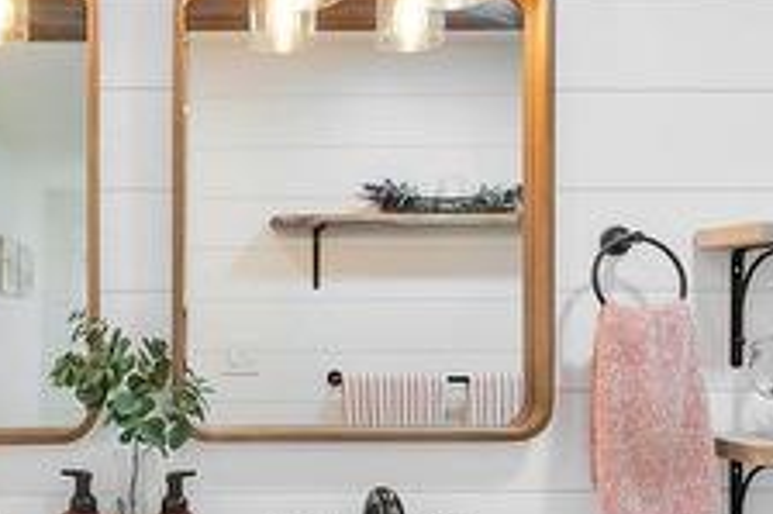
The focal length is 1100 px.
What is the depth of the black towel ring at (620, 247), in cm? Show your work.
Edge pixels: (590, 272), (688, 272)
Physical size: about 15.3 cm
Size in the image = 688 - 590 = 98 px
Distance = focal length * physical size / size in the image = 1100 * 15.3 / 98 = 171.7 cm
